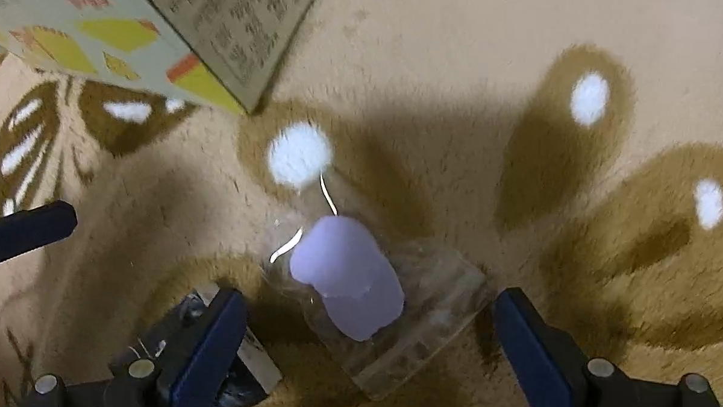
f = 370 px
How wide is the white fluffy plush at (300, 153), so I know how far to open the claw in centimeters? about 2.7 cm
